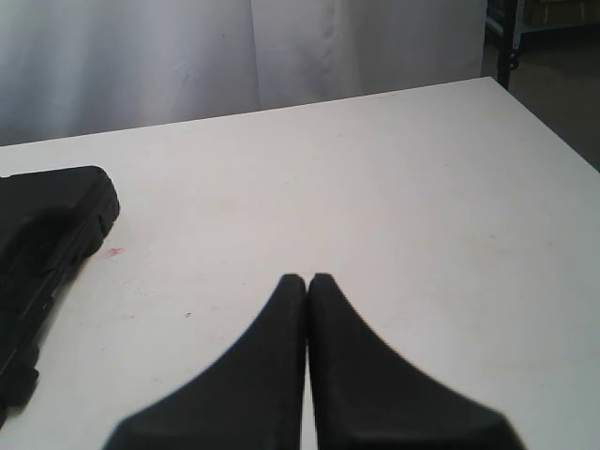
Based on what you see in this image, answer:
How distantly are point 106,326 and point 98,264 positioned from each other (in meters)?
0.08

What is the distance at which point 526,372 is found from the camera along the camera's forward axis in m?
0.29

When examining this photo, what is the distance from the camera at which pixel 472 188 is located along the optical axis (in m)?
0.46

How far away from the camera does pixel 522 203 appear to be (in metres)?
0.43

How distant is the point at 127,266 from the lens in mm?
426

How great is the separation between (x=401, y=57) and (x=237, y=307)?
1.911 ft

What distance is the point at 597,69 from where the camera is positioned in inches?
89.77

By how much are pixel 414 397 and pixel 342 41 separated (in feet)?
2.52

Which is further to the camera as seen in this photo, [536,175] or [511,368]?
[536,175]

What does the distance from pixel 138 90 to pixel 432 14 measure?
51.2cm

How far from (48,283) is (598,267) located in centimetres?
42.5

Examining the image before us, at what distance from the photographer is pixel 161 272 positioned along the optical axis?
1.355 feet

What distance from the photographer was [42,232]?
0.42 m

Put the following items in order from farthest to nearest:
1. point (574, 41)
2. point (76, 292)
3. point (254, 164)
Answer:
point (574, 41), point (254, 164), point (76, 292)

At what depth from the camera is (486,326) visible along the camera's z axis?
1.065 ft

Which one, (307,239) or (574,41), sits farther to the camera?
(574,41)

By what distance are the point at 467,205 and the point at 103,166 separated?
440mm

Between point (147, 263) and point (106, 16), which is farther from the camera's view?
point (106, 16)

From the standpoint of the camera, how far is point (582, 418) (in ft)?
0.87

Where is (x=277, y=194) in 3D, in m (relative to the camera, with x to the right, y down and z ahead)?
(-0.023, -0.012, 0.492)

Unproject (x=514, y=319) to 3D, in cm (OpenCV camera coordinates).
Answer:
(15.1, 7.9, 32.7)

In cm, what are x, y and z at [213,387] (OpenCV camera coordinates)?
(-1.2, 2.6, 6.6)

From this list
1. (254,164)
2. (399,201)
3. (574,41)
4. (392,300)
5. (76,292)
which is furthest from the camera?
(574,41)
